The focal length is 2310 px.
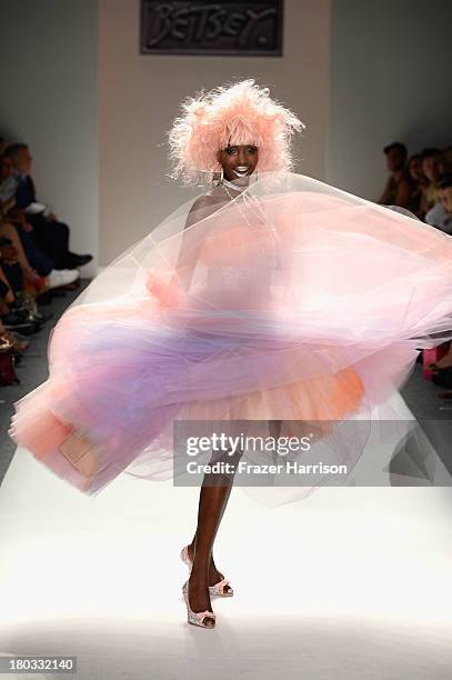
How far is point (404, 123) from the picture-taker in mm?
15630

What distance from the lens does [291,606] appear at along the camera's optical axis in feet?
16.4

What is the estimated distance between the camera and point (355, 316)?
15.8 ft

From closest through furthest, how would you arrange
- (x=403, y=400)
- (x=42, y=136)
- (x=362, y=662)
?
(x=362, y=662), (x=403, y=400), (x=42, y=136)

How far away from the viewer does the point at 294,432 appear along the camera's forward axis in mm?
4767

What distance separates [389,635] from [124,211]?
12455 mm

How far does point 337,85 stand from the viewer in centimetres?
1603

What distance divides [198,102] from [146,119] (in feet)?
37.9

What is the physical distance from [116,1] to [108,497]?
10651 millimetres

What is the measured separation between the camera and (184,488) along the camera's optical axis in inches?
268

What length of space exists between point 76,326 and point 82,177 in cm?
1061

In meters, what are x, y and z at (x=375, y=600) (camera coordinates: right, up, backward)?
(0.33, -0.57, -5.07)

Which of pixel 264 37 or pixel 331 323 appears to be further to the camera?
pixel 264 37

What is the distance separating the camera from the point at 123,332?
15.7ft

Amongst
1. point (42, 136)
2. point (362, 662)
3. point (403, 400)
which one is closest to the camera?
point (362, 662)

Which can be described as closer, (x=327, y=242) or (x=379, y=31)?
(x=327, y=242)

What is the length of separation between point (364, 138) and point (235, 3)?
1.44 metres

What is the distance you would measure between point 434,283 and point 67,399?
0.85m

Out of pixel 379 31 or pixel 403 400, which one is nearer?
pixel 403 400

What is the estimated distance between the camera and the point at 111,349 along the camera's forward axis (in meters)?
4.75

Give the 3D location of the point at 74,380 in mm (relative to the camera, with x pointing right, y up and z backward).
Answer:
(-310, -83, -4733)

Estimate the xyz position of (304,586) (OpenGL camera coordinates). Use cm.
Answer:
(18, -56, -523)

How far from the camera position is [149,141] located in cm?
1691
